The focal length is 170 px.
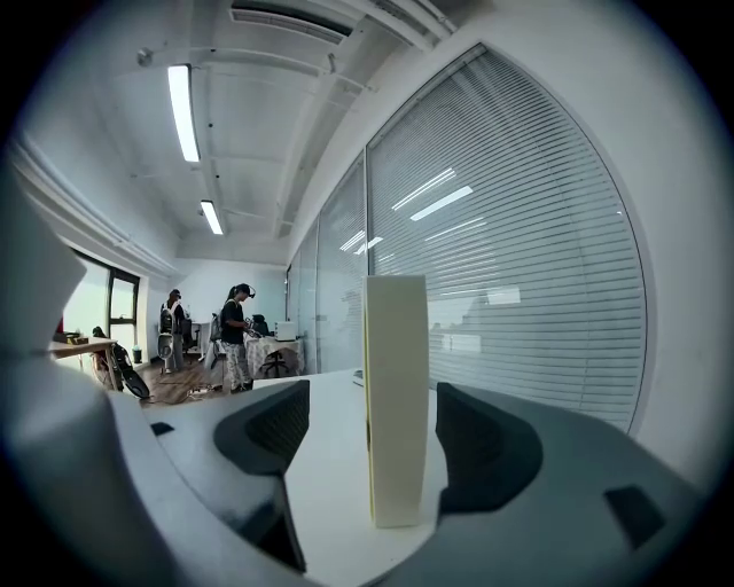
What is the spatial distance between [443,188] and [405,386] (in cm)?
74.1

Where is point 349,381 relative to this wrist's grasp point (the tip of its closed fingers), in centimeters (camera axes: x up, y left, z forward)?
(-33.0, 7.9, 61.0)

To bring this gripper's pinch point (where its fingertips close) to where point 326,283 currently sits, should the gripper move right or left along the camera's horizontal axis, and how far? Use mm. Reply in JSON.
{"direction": "left", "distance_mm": 400}

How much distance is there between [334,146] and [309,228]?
1205mm

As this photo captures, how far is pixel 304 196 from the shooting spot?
9.891 ft

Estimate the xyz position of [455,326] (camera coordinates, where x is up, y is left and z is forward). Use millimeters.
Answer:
(-107, -295, 547)

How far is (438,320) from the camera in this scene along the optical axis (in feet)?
1.988

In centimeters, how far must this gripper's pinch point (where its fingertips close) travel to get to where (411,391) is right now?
5.3

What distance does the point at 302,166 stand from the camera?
2442 mm

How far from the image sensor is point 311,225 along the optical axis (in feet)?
7.573

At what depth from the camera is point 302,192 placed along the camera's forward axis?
3.048 metres

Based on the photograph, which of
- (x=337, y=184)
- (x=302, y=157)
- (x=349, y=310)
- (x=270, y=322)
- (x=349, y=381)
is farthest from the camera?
(x=270, y=322)

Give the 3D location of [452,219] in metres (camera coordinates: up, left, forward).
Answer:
(0.275, -0.307, 0.571)

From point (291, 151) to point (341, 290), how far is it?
238.4 centimetres

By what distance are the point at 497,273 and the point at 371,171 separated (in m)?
1.102

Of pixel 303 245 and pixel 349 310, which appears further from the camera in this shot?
pixel 303 245

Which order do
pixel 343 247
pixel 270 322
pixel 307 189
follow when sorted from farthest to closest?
1. pixel 270 322
2. pixel 307 189
3. pixel 343 247

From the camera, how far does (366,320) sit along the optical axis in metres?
0.135

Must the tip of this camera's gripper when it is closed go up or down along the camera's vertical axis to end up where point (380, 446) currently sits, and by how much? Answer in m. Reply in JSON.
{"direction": "down", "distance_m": 0.079}

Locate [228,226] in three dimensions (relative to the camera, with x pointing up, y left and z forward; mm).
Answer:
(1773, 3633, 3622)

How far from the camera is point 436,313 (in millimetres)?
618

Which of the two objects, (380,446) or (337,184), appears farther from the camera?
(337,184)

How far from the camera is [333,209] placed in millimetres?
1652

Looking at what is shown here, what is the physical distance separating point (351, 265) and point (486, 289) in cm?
90.2

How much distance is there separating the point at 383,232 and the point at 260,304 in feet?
13.274

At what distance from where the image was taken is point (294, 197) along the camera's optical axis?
10.323 feet

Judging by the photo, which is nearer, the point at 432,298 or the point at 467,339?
the point at 467,339
